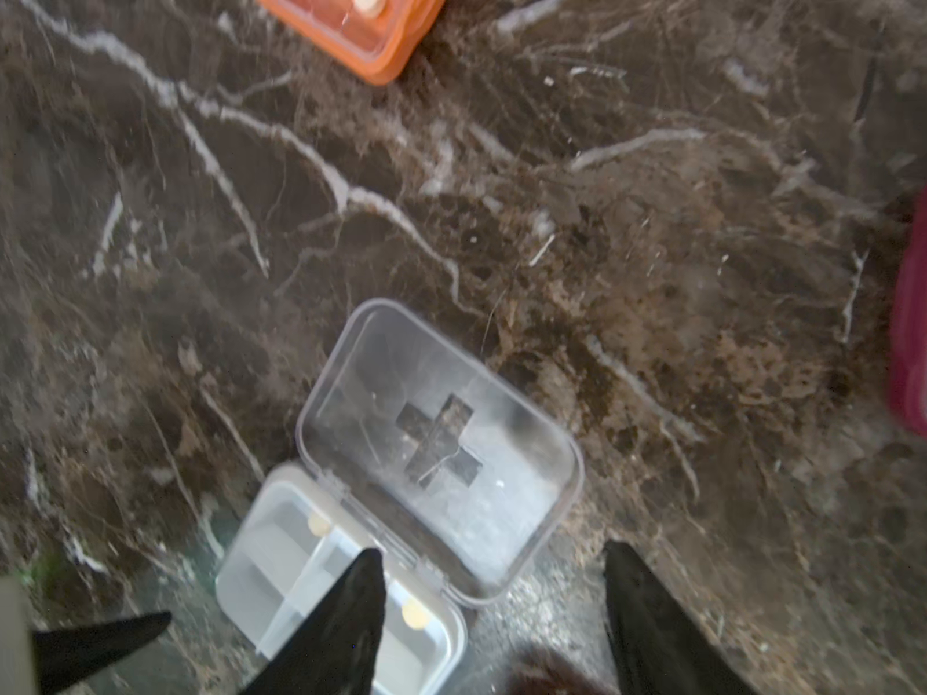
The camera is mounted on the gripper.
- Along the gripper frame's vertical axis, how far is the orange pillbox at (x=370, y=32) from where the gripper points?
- up 11.8 cm
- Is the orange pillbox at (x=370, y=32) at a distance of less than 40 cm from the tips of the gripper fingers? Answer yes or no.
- yes
